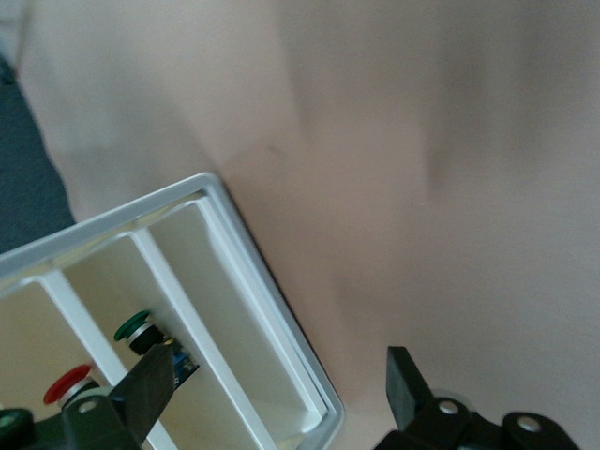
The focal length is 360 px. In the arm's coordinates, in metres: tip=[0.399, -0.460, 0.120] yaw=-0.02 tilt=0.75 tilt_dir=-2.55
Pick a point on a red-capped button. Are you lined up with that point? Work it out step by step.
Red-capped button: at (80, 372)
Spot straight below the gripper: (398, 247)
Offset right in the image ≈ -0.196 m
Offset up in the image ≈ -0.110 m
Image right, in the arm's axes = (cos(yaw), sin(yaw)) = (cos(-0.02), sin(-0.02)) = (1.000, -0.020)
Image up, in the arm's axes = (-sin(yaw), cos(yaw)) = (0.020, 1.000)
Move = offset right × image right + offset up × image up = -0.196 × (1.000, -0.020) + (-0.110) × (0.020, 1.000) = (-0.198, -0.106) m
New position = tip + move = (0.399, -0.460) + (-0.198, -0.106) = (0.201, -0.566) m
Distance to move = √((-0.198)² + (-0.106)²) = 0.225 m
Lined up (within 0.02 m)? 0.225 ≥ 0.02, so no
